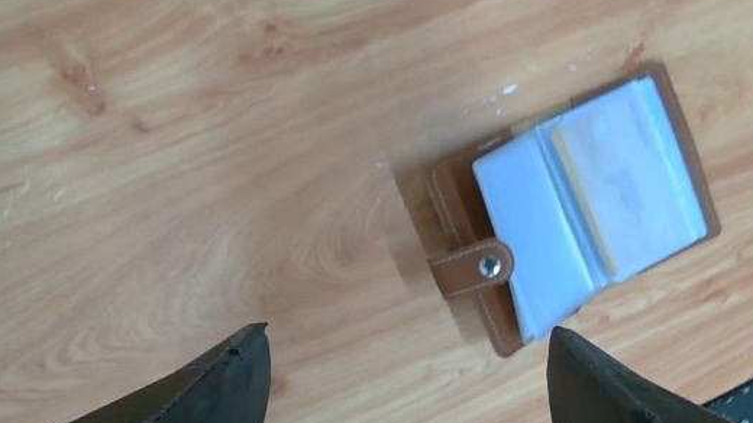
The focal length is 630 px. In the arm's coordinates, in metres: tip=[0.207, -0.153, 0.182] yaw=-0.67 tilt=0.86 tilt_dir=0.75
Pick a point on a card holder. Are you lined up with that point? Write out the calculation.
Card holder: at (578, 207)
Going straight down, the gripper lands at: (345, 284)
Offset right in the picture ~ 0.119 m
Offset up in the picture ~ 0.041 m
Picture right, in the arm's axes = (cos(yaw), sin(yaw)) = (cos(-0.67), sin(-0.67)) = (0.784, -0.621)
Picture up, in the arm's axes = (-sin(yaw), cos(yaw)) = (0.621, 0.784)
Move = offset right * picture right + offset up * picture up = 0.119 * (0.784, -0.621) + 0.041 * (0.621, 0.784) = (0.119, -0.042) m
New position = tip + move = (0.207, -0.153) + (0.119, -0.042) = (0.326, -0.195) m
Distance to move = sqrt(0.119**2 + (-0.042)**2) = 0.126 m
Lined up (within 0.02 m)? 0.126 >= 0.02, so no
